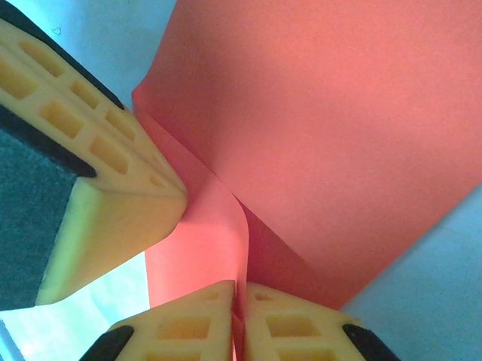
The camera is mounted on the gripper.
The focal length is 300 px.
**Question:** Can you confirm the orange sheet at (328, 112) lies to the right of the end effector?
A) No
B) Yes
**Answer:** B

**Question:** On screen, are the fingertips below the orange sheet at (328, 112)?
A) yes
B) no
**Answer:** A

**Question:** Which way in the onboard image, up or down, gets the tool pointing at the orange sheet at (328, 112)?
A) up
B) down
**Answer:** A

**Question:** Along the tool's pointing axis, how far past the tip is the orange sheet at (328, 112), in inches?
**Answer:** 0.3 in

